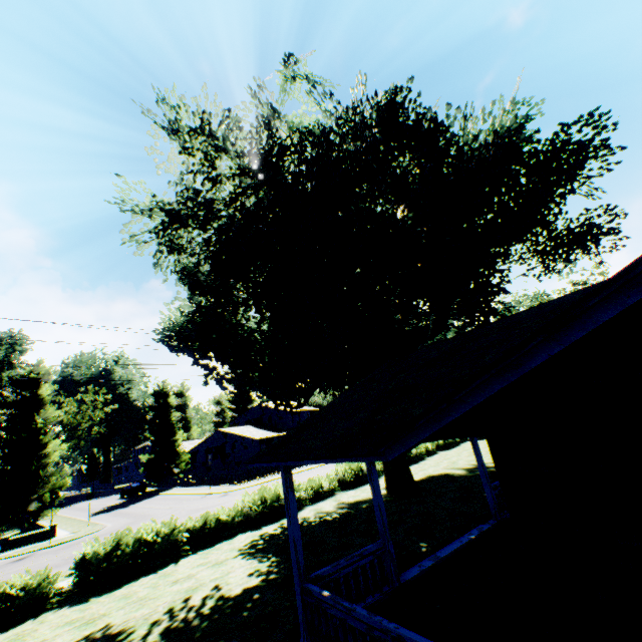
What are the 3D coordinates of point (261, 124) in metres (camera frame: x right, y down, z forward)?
(-3.18, -10.45, 17.11)

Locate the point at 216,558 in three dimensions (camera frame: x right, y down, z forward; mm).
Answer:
(-4118, 9319, 12609)

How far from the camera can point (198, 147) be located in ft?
54.3

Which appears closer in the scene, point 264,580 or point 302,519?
point 264,580

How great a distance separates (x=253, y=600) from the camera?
8695mm

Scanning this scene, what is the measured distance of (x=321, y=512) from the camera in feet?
54.6

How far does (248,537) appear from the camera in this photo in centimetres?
1463

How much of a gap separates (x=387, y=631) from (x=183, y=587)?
8.97 meters

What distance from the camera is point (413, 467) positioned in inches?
973

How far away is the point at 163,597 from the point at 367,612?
8468 mm

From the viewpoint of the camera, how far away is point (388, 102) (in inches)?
647

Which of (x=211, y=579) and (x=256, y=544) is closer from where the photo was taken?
(x=211, y=579)

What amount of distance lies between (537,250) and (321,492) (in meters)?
19.7

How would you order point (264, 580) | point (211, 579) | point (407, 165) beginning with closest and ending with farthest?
point (264, 580) < point (211, 579) < point (407, 165)

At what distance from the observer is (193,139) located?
1675 cm

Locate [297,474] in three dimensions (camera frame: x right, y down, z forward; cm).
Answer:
(-247, 1614, 3366)

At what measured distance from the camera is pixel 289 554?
1158 cm

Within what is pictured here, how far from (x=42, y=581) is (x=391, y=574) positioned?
12185 millimetres

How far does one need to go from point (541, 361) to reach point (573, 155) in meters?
17.7

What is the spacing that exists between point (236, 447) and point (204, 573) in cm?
3632

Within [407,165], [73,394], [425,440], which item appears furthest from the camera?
[73,394]

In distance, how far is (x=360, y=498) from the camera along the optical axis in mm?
18125

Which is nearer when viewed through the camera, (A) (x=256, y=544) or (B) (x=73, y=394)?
(A) (x=256, y=544)
